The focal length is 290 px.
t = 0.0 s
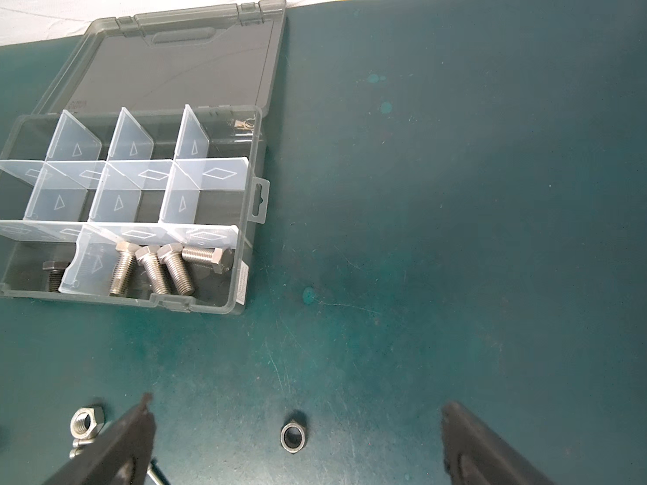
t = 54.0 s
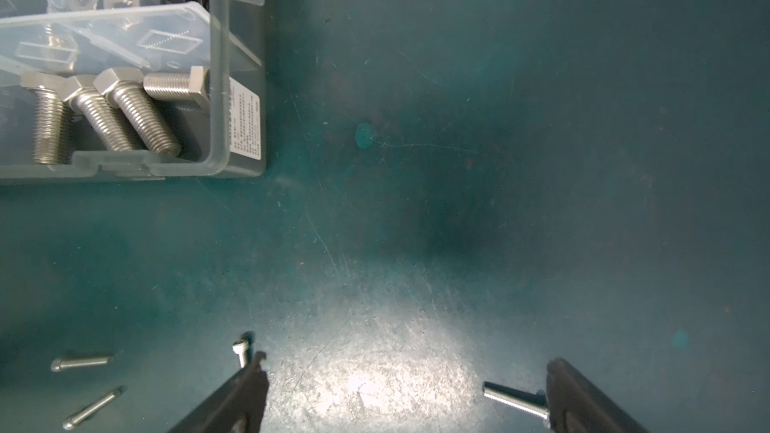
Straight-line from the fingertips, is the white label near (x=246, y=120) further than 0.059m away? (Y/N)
Y
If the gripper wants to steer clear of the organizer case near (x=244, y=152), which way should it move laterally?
right
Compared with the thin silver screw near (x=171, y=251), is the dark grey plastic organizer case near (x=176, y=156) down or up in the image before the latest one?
up
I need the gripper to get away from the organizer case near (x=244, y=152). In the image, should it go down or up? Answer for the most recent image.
down
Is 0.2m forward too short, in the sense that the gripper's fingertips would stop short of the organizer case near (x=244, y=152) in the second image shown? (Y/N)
N
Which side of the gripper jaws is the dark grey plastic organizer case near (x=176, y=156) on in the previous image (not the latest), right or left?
left
